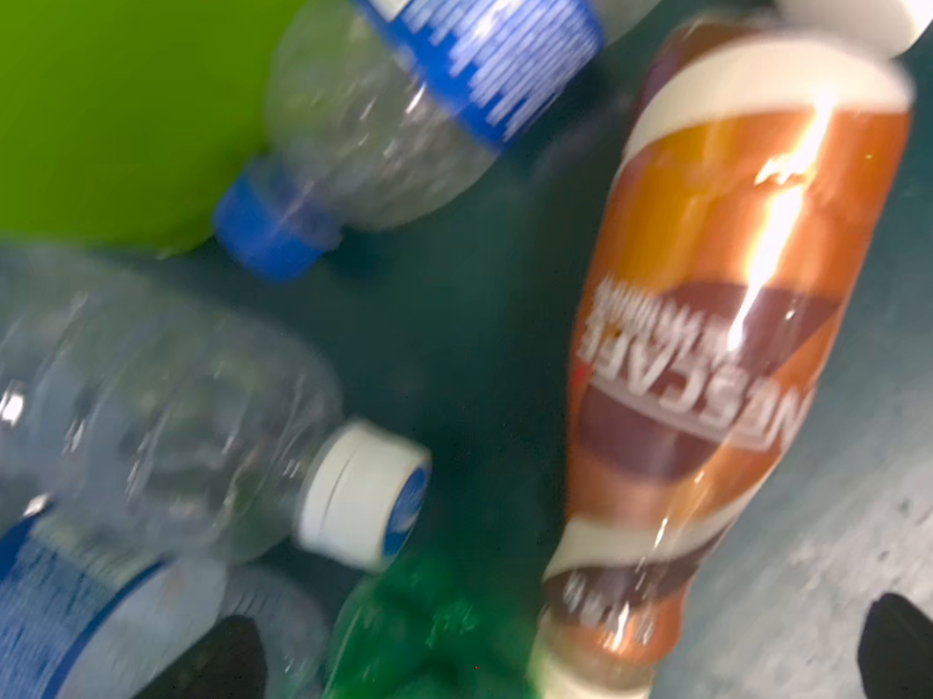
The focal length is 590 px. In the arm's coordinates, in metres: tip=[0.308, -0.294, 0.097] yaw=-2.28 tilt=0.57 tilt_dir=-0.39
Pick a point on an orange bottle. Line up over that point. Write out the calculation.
Orange bottle: pixel (772, 125)
Going straight down, the gripper lands at: (583, 538)
Error right in the picture ≈ 0.040 m
Error up in the picture ≈ 0.081 m
Picture right, in the arm's axes = (cos(yaw), sin(yaw)) = (cos(-2.28), sin(-2.28)) = (-0.651, -0.759)
Picture up, in the arm's axes = (-sin(yaw), cos(yaw)) = (0.759, -0.651)
Move = error right × picture right + error up × picture up = 0.040 × (-0.651, -0.759) + 0.081 × (0.759, -0.651) = (0.035, -0.083) m
Goal = tip + move = (0.308, -0.294) + (0.035, -0.083) = (0.343, -0.377) m
Distance to move = √(0.035² + (-0.083)²) = 0.090 m
Lined up to begin with (within 0.02 m)? 0.090 ≥ 0.02, so no
